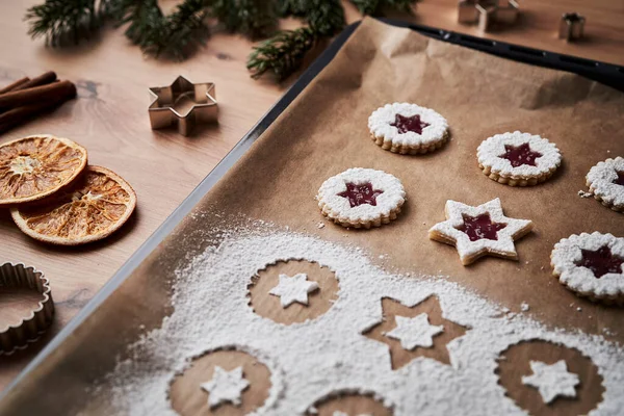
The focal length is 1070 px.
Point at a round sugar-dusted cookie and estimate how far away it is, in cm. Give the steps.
Position in the image: (361, 198)
Endpoints: (317, 199), (405, 197)
Apparent size = √((405 − 317)² + (199 − 197)²) = 88 px
Physical size ≈ 4.9 cm
Distance = focal length × physical size ÷ apparent size = 1070 × 4.9 ÷ 88 = 59.6 cm
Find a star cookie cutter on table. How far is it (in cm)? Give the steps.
Position in the image: (183, 105)
Endpoints: (148, 110), (215, 100)
Apparent size = √((215 − 148)² + (110 − 100)²) = 68 px
Physical size ≈ 4.4 cm
Distance = focal length × physical size ÷ apparent size = 1070 × 4.4 ÷ 68 = 69.2 cm
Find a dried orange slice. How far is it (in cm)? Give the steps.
Position in the image: (79, 209)
Endpoints: (20, 229), (133, 191)
Apparent size = √((133 − 20)² + (229 − 191)²) = 119 px
Physical size ≈ 6.7 cm
Distance = focal length × physical size ÷ apparent size = 1070 × 6.7 ÷ 119 = 60.2 cm
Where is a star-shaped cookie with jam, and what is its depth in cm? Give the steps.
Position in the image: (479, 231)
Endpoints: (432, 227), (528, 232)
Apparent size = √((528 − 432)² + (232 − 227)²) = 96 px
Physical size ≈ 5.3 cm
Distance = focal length × physical size ÷ apparent size = 1070 × 5.3 ÷ 96 = 59.1 cm
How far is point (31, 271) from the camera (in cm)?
55.9
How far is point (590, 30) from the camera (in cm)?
75.8
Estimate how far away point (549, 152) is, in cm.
63.2
